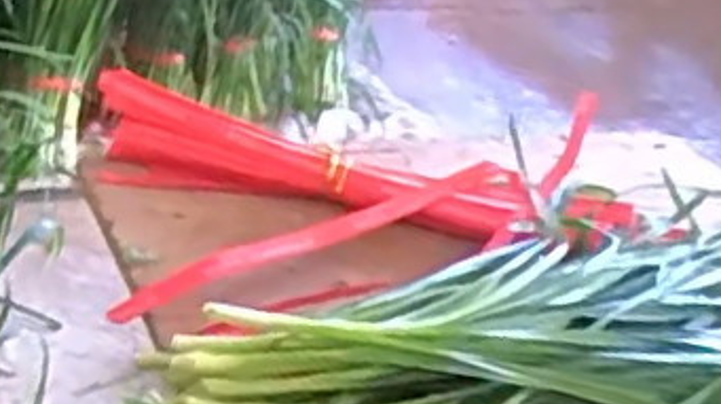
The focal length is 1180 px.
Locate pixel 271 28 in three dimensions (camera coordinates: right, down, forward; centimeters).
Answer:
(-13.2, -25.7, 174.6)

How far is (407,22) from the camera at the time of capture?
2.296 m

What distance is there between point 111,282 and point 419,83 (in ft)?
2.898

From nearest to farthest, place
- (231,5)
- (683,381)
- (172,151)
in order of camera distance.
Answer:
(683,381)
(172,151)
(231,5)

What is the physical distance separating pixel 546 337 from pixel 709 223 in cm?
26.5

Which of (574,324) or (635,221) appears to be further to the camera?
(635,221)

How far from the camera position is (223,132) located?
0.797 m

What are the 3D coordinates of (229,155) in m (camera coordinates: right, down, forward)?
(-0.089, -0.031, 0.793)

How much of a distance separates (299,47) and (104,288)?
1.865 ft

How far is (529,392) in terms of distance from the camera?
1.921ft

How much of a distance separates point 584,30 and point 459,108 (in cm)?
48.9

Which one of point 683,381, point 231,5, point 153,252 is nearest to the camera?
point 683,381

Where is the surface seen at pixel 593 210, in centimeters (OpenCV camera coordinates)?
(15.3, 0.6, 77.7)

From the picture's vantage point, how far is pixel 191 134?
0.797 metres

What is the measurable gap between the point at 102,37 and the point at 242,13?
0.667ft

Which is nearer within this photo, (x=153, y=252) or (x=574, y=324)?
(x=574, y=324)

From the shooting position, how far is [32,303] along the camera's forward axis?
4.375 feet

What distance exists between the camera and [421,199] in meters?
0.775

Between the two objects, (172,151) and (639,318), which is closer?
(639,318)

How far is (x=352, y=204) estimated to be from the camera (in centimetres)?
78.4

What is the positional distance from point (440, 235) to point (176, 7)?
960 mm

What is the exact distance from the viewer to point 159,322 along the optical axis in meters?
0.662

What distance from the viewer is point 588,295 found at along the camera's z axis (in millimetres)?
659
